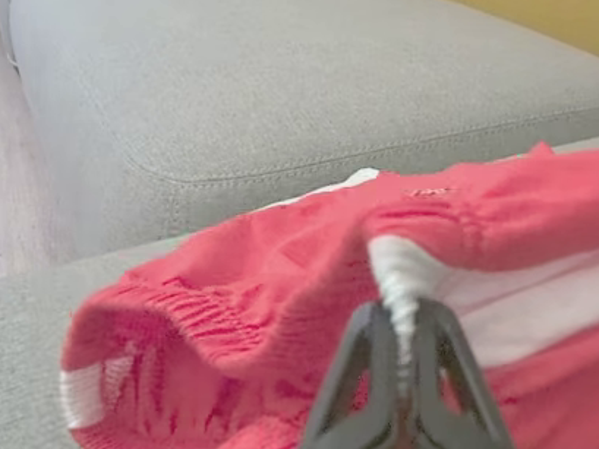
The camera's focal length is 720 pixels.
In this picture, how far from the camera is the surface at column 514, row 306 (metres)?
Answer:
It's roughly 0.114 metres from the lens.
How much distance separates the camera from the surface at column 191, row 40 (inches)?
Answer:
Around 31.6 inches.
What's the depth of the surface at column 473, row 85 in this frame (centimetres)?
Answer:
Approximately 66.9 centimetres.
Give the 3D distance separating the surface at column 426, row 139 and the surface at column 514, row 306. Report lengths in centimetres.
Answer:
About 50.7 centimetres.
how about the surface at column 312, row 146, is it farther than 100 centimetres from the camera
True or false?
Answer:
false
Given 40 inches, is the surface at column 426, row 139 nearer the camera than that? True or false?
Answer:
true
